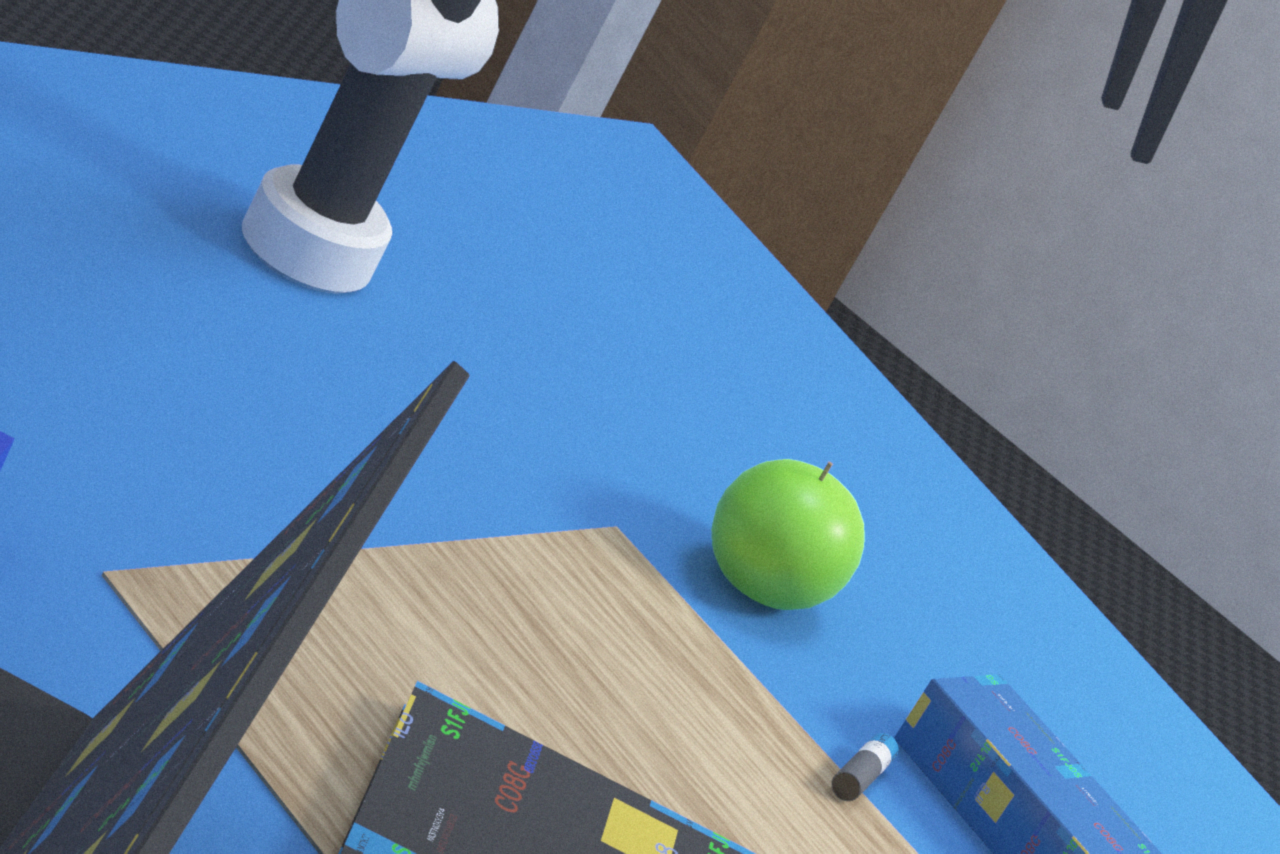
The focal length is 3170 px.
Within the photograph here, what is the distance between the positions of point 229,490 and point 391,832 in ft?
0.775

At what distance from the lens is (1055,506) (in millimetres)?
4045

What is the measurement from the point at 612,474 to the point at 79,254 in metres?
0.282

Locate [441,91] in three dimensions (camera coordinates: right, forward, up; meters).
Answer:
(-0.260, 4.156, 0.440)

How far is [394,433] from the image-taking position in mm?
1085

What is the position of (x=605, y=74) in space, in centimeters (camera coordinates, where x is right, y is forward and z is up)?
(-3.9, 362.0, 40.2)

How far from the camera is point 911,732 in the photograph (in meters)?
1.482

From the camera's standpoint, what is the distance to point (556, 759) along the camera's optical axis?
1.317 metres

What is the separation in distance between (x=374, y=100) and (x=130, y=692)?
476mm

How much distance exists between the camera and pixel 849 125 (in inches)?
154.46

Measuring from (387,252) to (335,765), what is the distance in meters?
0.456

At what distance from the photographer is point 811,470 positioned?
4.996ft

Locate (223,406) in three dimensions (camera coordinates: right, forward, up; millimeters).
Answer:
(-192, 1459, 9)

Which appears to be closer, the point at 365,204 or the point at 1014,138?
the point at 365,204

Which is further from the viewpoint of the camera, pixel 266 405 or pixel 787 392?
pixel 787 392

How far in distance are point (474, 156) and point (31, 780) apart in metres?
0.725

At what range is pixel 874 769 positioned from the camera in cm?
143.0

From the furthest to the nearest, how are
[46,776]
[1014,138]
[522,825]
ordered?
[1014,138], [522,825], [46,776]

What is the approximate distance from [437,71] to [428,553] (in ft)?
0.852

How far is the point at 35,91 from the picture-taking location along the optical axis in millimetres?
1630

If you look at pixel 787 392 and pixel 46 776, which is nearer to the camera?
pixel 46 776

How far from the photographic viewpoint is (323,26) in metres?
4.228

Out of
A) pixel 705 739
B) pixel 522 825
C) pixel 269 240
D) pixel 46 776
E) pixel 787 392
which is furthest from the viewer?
pixel 787 392
